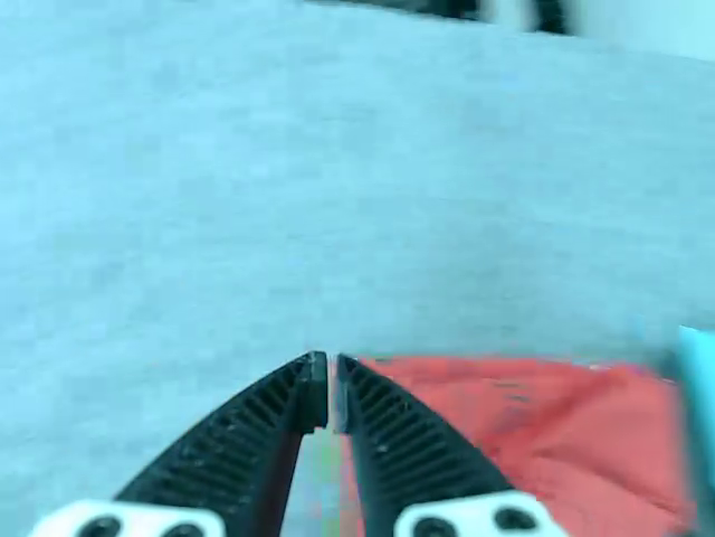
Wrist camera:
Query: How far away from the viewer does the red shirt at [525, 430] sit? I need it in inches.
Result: roughly 10.3 in
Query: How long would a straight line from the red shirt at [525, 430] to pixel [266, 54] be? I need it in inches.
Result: roughly 9.8 in
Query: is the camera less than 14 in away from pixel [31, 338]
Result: yes
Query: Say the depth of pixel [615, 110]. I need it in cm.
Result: roughly 32.8 cm
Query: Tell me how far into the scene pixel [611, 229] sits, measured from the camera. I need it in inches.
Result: roughly 12.3 in
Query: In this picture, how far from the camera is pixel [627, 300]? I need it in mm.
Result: roughly 305 mm
